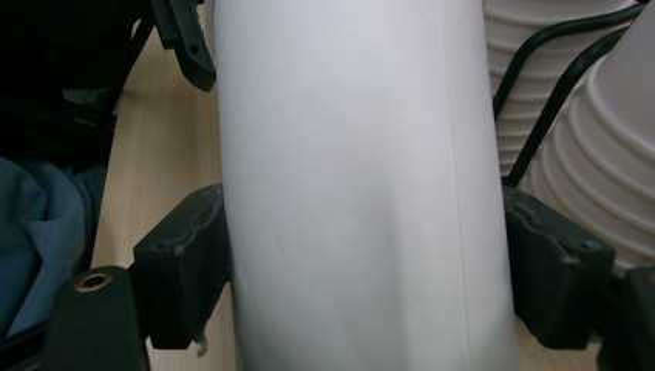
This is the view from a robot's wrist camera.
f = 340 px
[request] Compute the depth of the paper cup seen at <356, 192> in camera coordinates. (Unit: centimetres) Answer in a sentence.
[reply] The distance between the lens and the paper cup seen at <356, 192> is 6.4 cm.
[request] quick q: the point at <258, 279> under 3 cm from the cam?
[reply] no
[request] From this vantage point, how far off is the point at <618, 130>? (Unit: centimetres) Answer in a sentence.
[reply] The point at <618, 130> lies at roughly 11.5 cm from the camera.
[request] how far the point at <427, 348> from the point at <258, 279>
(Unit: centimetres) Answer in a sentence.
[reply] The 3D distance between the point at <427, 348> and the point at <258, 279> comes to 3.5 cm.
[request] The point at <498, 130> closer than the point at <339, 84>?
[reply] no
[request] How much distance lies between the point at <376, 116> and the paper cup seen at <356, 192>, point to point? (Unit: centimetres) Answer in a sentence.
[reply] The actual distance between the point at <376, 116> and the paper cup seen at <356, 192> is close to 1.5 cm.
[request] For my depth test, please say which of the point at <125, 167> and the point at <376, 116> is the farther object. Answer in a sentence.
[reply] Between the point at <125, 167> and the point at <376, 116>, the one lying at greater depth is the point at <125, 167>.
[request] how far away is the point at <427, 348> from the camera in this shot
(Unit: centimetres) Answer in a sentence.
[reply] The z-distance from the camera to the point at <427, 348> is 6.2 cm.
